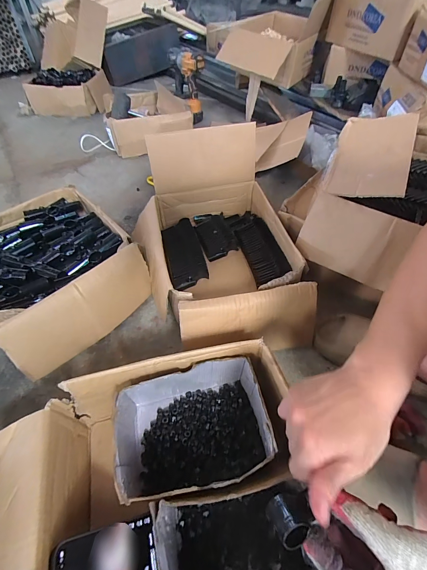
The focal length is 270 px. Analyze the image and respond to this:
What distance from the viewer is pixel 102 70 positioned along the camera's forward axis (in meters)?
1.574

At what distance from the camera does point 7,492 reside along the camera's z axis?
1.069ft

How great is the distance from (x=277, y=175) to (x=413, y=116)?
0.452m

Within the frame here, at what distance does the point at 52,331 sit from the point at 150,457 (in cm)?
27.6

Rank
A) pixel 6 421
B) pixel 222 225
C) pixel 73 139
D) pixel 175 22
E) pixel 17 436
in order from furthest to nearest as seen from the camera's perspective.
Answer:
pixel 175 22 > pixel 73 139 > pixel 222 225 > pixel 6 421 > pixel 17 436

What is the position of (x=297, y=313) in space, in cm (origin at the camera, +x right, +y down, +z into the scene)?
(15.8, 5.4, 51.5)

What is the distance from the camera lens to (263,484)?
0.335 m

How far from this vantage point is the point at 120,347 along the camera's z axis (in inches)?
22.61

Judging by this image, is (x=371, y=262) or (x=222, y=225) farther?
(x=222, y=225)

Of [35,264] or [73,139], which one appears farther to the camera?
[73,139]

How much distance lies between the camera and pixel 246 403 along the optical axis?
1.531 feet

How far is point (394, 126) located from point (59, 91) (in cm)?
149.5

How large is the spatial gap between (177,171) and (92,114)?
1136 mm

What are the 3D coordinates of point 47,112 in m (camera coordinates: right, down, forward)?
(-0.867, -0.902, 1.430)

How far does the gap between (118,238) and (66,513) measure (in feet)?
1.552

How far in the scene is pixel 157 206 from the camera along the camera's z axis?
2.309 ft

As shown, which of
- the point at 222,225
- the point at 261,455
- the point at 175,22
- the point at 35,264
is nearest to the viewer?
the point at 261,455

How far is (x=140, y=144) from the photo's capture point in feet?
3.599

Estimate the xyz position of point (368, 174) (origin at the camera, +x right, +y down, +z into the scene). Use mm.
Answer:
(310, -221, 548)

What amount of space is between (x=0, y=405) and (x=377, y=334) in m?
0.626

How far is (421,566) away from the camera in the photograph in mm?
211

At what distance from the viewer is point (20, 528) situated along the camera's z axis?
0.963ft

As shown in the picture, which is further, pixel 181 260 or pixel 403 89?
pixel 403 89
